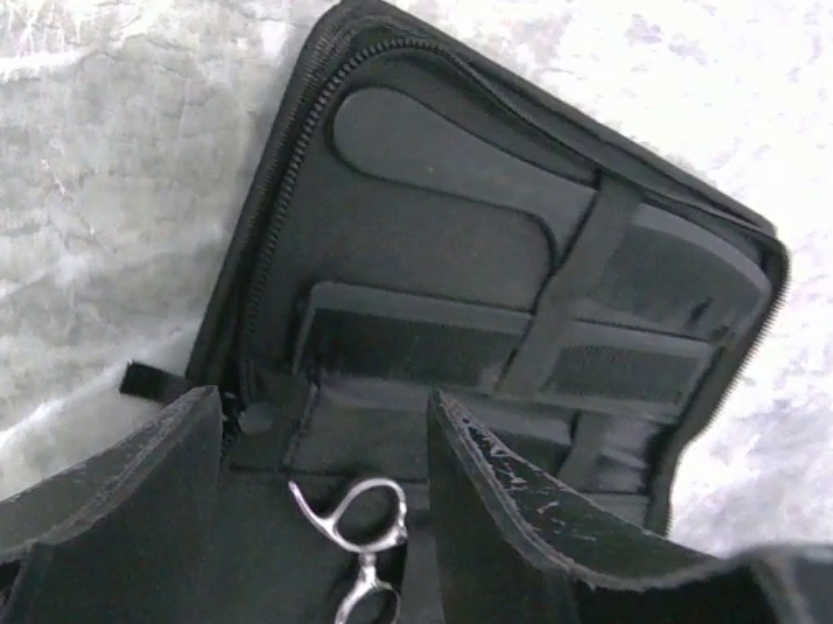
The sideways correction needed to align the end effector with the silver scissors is 0.5 inches right.
